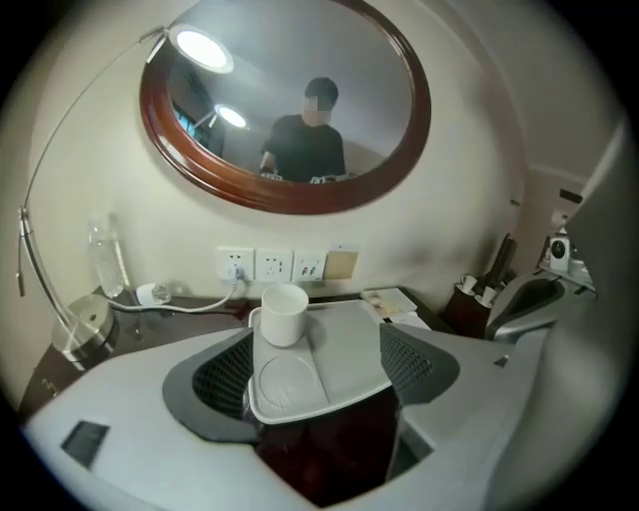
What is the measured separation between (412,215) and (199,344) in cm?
59.3

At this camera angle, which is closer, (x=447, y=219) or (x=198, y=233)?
(x=198, y=233)

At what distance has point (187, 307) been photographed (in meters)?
0.290

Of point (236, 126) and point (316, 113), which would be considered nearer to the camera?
point (236, 126)

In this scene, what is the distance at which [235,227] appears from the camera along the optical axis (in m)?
0.320

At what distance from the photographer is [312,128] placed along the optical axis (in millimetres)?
277

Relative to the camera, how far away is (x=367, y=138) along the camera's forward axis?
31.7 cm

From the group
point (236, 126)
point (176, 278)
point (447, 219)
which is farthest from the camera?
point (447, 219)

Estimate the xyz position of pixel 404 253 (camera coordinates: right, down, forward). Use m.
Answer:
(0.332, 0.001, 0.516)

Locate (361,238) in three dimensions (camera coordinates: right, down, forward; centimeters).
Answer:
(13.6, -4.4, 43.4)

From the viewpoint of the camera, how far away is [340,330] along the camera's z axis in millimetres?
323

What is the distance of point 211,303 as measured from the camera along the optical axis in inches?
13.13

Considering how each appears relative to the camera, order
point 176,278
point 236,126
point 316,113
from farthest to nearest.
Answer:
point 176,278 → point 316,113 → point 236,126

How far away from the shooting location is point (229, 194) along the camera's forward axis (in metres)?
0.268

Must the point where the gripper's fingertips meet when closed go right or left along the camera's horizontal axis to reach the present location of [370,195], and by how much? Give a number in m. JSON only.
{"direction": "right", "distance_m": 0.134}

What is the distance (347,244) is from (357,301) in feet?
0.560

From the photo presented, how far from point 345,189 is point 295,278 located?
270 mm

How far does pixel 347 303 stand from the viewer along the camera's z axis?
1.332 ft

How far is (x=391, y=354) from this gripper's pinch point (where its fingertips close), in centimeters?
5.5

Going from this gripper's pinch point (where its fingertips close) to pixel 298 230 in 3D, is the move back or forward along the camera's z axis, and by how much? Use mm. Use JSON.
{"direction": "forward", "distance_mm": 258}

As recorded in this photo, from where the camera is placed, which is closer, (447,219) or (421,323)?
(421,323)

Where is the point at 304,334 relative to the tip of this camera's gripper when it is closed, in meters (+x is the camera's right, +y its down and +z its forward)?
(-0.033, 0.117, 0.179)

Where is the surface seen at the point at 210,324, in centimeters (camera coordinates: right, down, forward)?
(-23.5, 16.1, 27.5)

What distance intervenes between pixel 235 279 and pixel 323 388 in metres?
0.294

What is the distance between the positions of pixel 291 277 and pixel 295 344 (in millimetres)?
182

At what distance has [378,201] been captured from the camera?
404mm
